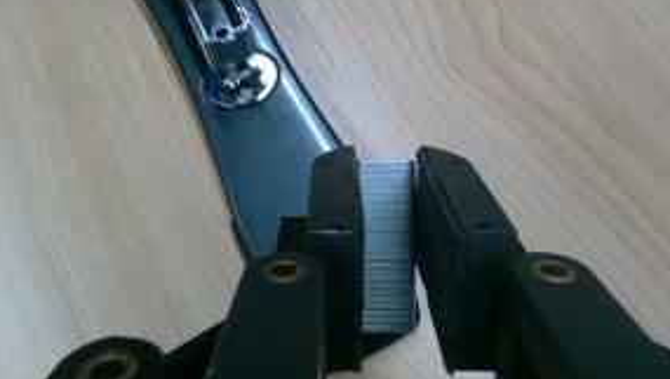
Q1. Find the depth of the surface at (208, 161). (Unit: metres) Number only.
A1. 0.200

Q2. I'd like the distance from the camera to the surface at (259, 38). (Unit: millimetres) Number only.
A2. 195

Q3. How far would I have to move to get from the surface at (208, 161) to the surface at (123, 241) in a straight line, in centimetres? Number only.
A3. 4.3

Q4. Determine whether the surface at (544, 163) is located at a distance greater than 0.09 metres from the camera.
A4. yes

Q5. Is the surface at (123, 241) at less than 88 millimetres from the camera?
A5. no

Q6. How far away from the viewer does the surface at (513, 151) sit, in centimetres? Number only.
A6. 19.9

